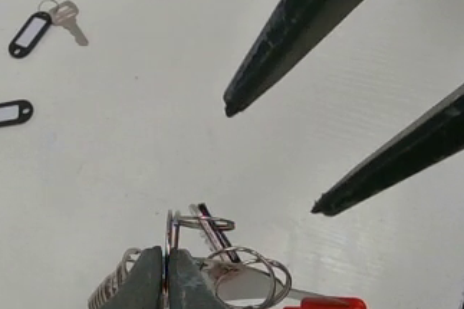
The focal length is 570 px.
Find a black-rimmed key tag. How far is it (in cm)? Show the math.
Location: (39, 22)
Endpoints: (13, 56), (46, 13)
Apparent span = √((46 − 13)² + (56 − 13)²) = 54 px
Real span ≈ 4.7 cm
Distance = focal length × real span / apparent span = 570 × 4.7 / 54 = 49.6 cm
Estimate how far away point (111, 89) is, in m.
0.437
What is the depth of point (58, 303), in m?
0.375
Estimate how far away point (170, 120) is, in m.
0.418
